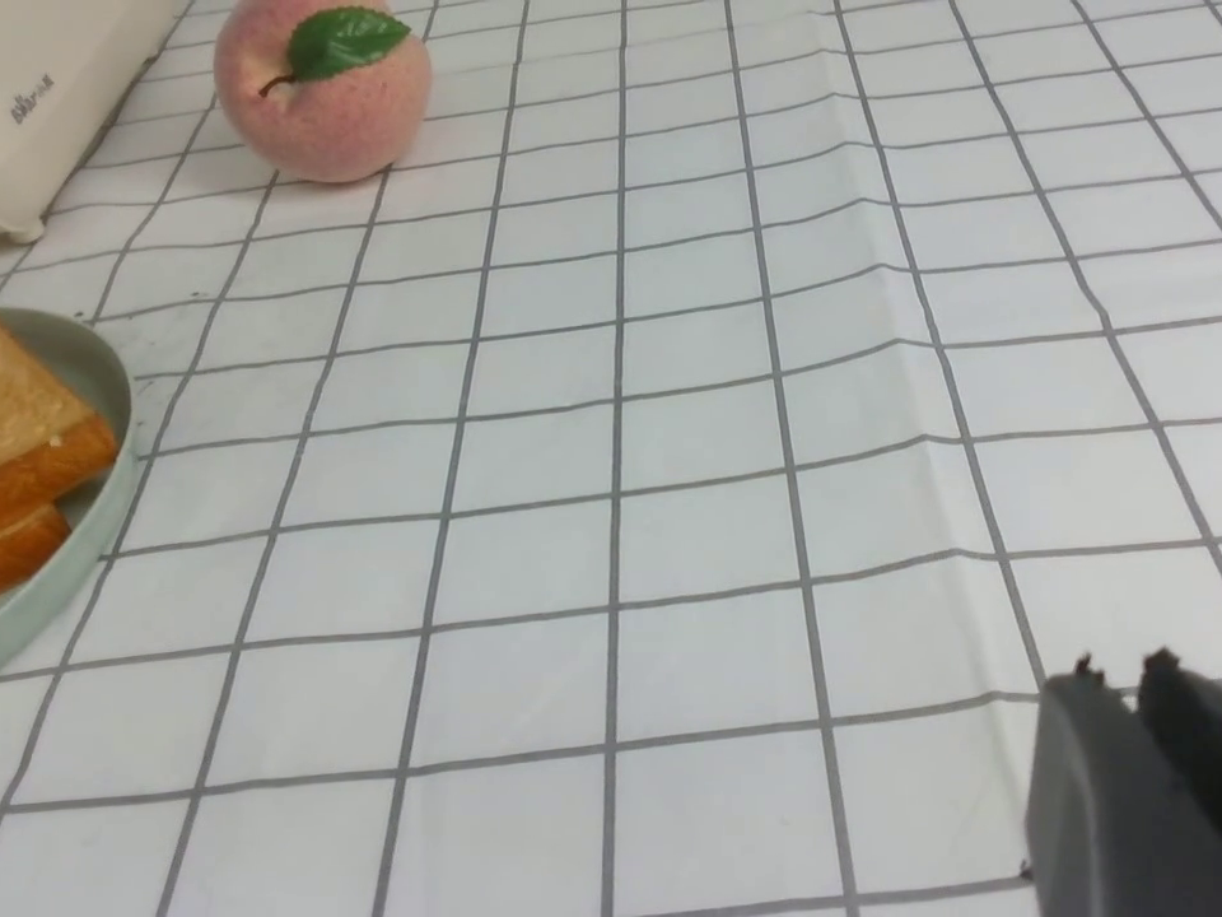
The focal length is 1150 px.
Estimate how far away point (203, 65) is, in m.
0.565
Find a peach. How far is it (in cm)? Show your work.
Location: (329, 125)
Opposite edges: (217, 91), (429, 91)
Size in pixels = 429 - 217 = 212 px
Physical size ≈ 7.7 cm
Depth = focal length × physical size / size in pixels = 1150 × 7.7 / 212 = 41.8 cm
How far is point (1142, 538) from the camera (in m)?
0.276
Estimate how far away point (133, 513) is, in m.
0.339
